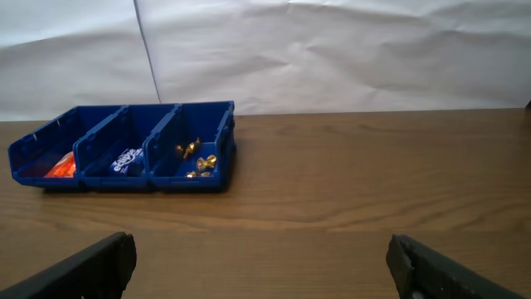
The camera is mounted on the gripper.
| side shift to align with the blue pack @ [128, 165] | 20.8 cm left |
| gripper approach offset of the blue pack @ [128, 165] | 26.8 cm |
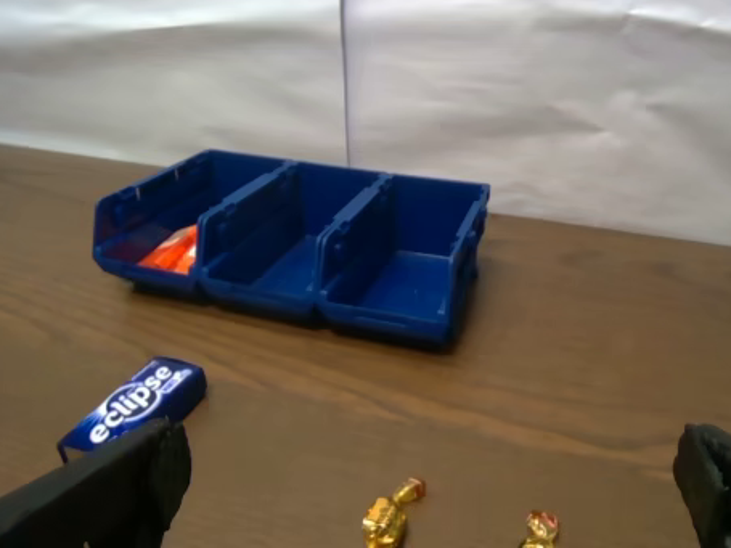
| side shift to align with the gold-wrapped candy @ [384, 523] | 2.9 cm left |
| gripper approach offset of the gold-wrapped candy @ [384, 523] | 9.6 cm |
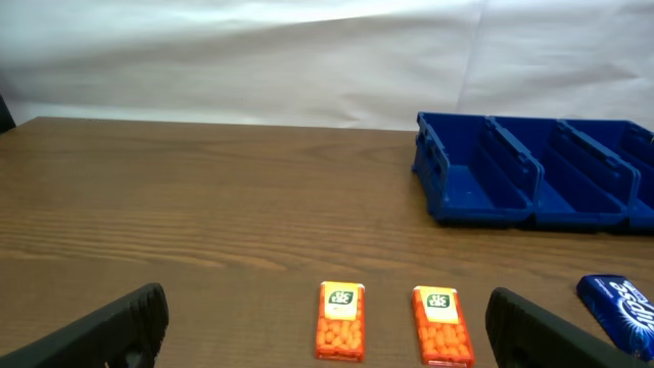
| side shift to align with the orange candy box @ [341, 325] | 1.0 cm right |
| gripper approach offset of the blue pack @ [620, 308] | 13.4 cm |
